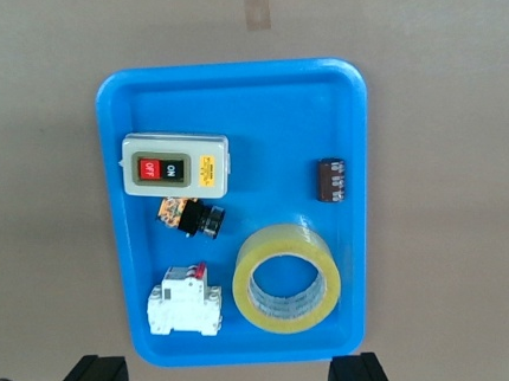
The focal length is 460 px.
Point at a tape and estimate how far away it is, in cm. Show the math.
Location: (292, 314)
Edges: (287, 224), (287, 333)
Apparent size = 333 - 224 = 109 px
Real size ≈ 11.7 cm
Distance from the camera = focal length × real size / apparent size = 460 × 11.7 / 109 = 49.4 cm
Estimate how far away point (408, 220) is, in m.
0.512
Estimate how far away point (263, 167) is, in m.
0.492
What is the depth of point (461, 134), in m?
0.483
